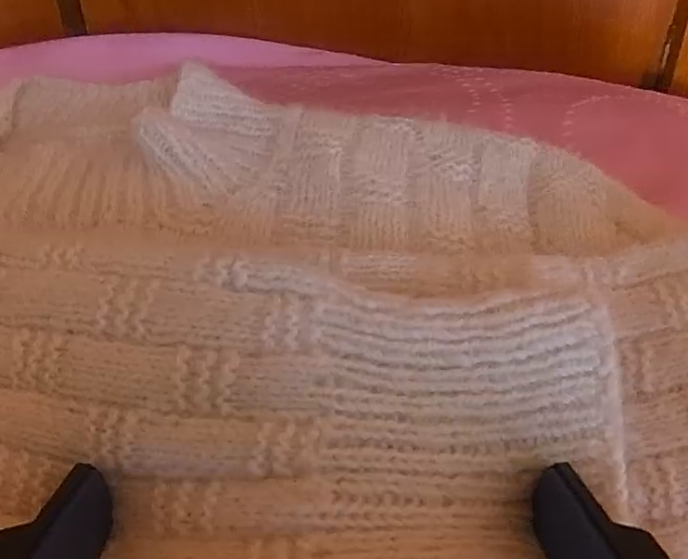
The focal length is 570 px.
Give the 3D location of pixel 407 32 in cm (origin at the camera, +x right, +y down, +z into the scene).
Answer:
(3.9, -15.0, 32.4)

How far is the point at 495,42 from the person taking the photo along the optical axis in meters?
0.324

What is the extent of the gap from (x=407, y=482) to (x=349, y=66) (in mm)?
240

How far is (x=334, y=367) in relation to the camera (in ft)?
0.413

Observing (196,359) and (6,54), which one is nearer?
(196,359)

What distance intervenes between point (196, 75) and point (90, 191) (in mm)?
69

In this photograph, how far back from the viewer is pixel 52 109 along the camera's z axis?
0.213m

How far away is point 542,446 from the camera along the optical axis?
0.379ft

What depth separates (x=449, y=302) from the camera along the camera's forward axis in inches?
5.33

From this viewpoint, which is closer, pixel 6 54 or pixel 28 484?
pixel 28 484

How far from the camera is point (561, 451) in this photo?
0.114 m

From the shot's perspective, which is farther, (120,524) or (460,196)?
(460,196)

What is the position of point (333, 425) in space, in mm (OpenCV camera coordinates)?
(-2, 31, 119)

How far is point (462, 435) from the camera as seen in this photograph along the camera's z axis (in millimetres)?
118

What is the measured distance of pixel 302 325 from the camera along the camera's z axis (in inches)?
5.17

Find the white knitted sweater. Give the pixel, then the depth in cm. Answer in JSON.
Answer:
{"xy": [227, 408], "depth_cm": 12.1}

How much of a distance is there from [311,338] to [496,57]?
273 millimetres

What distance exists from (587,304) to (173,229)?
11.7 centimetres
